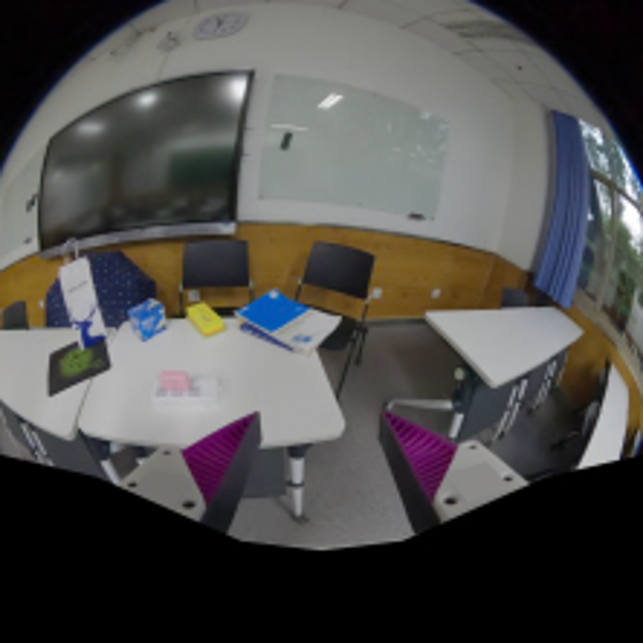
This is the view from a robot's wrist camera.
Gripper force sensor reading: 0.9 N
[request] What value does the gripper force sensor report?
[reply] 0.9 N
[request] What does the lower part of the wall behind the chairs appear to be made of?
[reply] The lower part of the wall appears to be panelled in wood.
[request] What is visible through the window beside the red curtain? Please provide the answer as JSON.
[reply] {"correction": "The curtain beside the window is blue, not red.", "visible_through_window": "green trees"}
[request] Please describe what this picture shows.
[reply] The picture shows a wide-angle view of a classroom or meeting room, with a two-fingered gripper in the foreground, tables holding several small items, chairs, and a large display on the far wall.
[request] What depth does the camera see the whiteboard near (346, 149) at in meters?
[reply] 1.5
